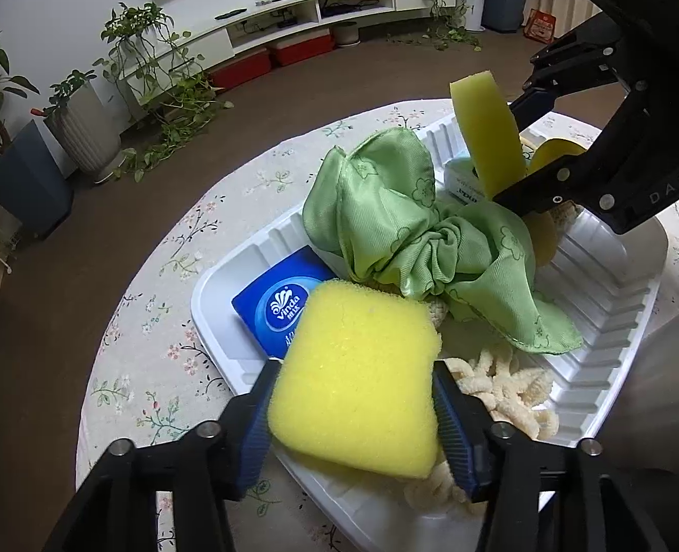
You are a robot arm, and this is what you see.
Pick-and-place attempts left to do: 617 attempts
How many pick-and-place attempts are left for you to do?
617 attempts
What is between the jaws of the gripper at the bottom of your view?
A yellow sponge
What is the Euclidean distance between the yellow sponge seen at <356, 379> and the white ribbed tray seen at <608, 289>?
The direct distance between the yellow sponge seen at <356, 379> and the white ribbed tray seen at <608, 289> works out to 7.0 inches.
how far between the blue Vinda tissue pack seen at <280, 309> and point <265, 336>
In the real scene, the blue Vinda tissue pack seen at <280, 309> and point <265, 336> are separated by 0.6 inches, point to point.
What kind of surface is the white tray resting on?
It is on a round table covered with a pale floral tablecloth.
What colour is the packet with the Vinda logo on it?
Blue
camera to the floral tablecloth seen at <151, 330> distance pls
The z-distance from the camera to the floral tablecloth seen at <151, 330> is 7.3 inches.
